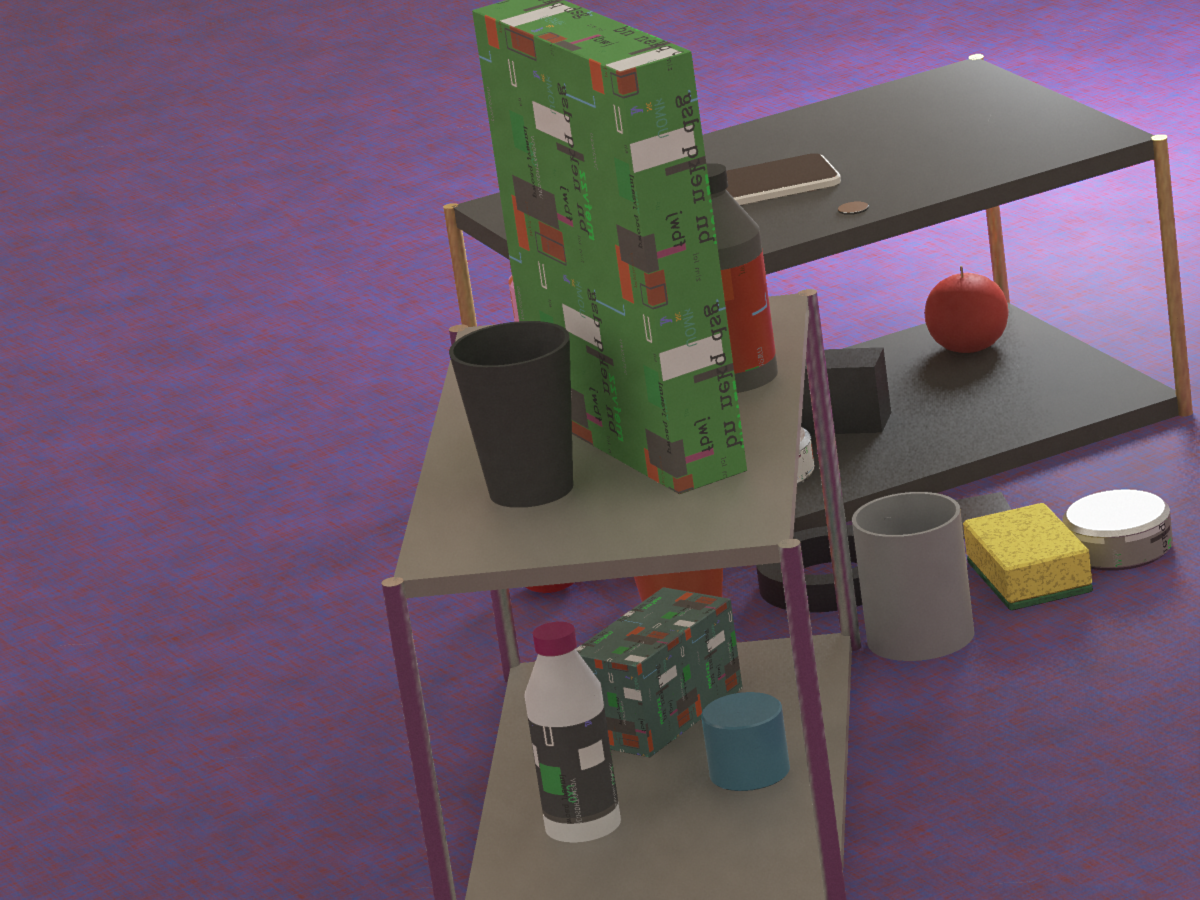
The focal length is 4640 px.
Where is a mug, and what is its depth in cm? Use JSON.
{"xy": [913, 576], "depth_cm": 351.8}
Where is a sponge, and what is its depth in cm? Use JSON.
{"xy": [1027, 556], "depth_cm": 360.6}
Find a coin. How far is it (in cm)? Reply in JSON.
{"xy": [853, 208], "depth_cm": 376.3}
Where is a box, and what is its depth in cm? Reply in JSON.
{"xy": [615, 231], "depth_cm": 311.1}
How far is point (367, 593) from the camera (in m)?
3.805
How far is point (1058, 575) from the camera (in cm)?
360.4
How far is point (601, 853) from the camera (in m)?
3.292
